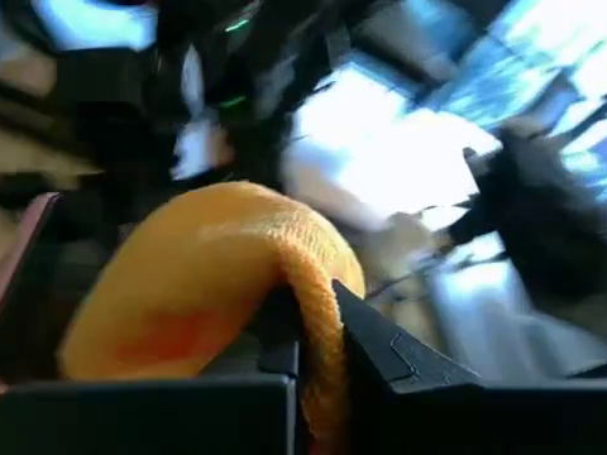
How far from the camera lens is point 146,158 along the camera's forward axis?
24.2 centimetres

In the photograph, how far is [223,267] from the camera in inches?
3.82

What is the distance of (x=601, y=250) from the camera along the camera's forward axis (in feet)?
3.433

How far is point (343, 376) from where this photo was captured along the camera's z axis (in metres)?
0.075

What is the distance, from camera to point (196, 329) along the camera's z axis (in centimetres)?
10.4

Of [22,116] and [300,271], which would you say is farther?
[22,116]

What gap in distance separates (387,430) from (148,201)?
207 millimetres

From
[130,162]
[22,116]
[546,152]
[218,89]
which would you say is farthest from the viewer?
[546,152]

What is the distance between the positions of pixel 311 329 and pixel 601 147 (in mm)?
4888

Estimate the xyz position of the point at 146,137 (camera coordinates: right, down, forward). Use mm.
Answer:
(-93, -53, 236)

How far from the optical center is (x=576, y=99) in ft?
8.105

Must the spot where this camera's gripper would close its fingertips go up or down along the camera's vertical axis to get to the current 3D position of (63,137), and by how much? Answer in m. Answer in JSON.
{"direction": "up", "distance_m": 0.133}

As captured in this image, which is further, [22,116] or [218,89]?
[22,116]

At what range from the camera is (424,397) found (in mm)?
47

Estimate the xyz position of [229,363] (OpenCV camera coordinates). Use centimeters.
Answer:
(-1.1, 2.1, 6.2)

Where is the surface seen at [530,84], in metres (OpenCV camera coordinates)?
(2.015, -1.278, 3.723)

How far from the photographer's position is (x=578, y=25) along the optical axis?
3.431 metres

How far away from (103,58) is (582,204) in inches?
49.22

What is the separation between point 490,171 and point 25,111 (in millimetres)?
1239

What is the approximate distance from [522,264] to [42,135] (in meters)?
1.086

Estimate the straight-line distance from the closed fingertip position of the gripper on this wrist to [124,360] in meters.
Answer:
0.057

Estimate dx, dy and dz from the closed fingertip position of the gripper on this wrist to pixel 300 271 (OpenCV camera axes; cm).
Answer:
(-0.5, -0.9, -2.3)

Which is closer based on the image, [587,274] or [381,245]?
[381,245]

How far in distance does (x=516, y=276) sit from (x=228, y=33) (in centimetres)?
100.3

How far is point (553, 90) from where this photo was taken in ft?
7.783

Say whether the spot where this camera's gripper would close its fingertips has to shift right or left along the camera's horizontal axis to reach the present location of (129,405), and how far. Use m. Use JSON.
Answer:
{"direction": "left", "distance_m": 0.019}

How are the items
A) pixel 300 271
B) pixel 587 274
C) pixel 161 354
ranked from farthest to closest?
pixel 587 274, pixel 161 354, pixel 300 271
